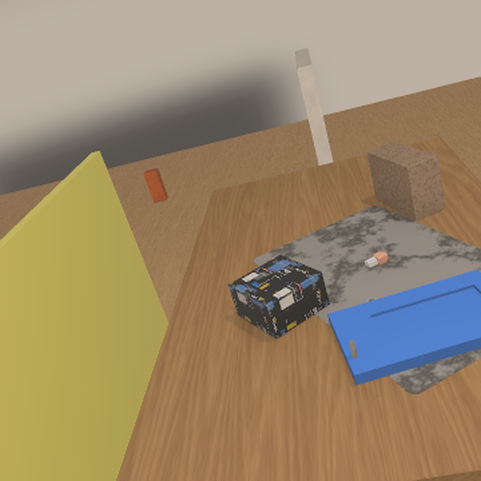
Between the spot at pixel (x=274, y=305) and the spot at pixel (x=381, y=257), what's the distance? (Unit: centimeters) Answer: 19.4
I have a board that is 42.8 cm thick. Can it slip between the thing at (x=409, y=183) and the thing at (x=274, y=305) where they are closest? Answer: No.
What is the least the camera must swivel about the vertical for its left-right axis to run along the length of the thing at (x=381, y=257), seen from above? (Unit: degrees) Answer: 23
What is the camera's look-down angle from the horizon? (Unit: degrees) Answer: 24
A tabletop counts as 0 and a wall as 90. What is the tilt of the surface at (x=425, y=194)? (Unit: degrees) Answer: 90
